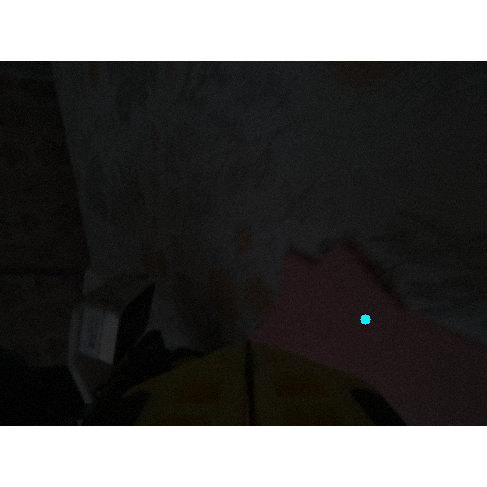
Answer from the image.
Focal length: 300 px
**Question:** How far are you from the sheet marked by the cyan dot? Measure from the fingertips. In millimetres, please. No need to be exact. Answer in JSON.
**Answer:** {"estimate_mm": 57}

